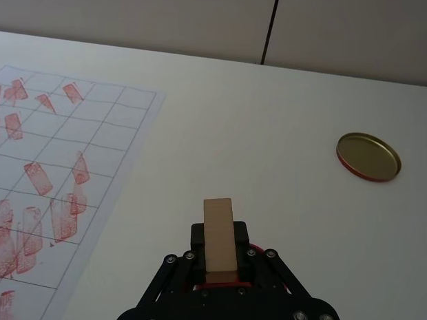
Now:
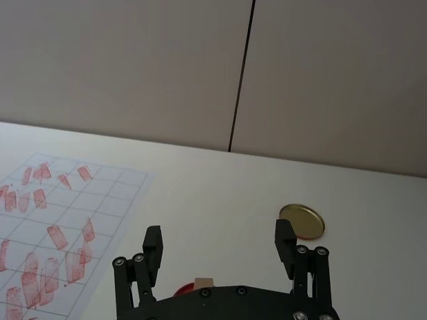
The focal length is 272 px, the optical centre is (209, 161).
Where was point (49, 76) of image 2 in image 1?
out of view
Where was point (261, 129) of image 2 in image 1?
[311, 29]
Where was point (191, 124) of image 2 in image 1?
[213, 25]
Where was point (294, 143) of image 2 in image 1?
[355, 51]
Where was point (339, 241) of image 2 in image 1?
[419, 184]
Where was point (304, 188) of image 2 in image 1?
[366, 114]
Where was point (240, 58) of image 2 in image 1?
out of view
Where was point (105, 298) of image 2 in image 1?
[107, 263]
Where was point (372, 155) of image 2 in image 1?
out of view
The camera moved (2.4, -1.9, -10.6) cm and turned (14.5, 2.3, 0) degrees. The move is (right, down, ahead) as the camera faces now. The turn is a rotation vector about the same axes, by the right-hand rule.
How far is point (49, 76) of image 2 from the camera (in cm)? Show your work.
Same point in image 1: out of view, so can't triangulate
Depth by eye ≈ 46.4 cm
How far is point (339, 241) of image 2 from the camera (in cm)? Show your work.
Same point in image 1: (419, 184)
Lens distortion: small
Without the rotation = (419, 184) rotated by (-14.5, -2.3, 0) degrees = (413, 255)
Parallax in x = 413 - 339 = 74 px
Pixels from centre = 413 - 209 = 204 px
Depth = (focal length × move right - pixels from centre × move ahead) / parallax = (272 × 2.4 - 204 × (-10.6)) / 74 = (652.8 - (-2162.4)) / 74 = 2815.2 / 74 = 38.0 cm
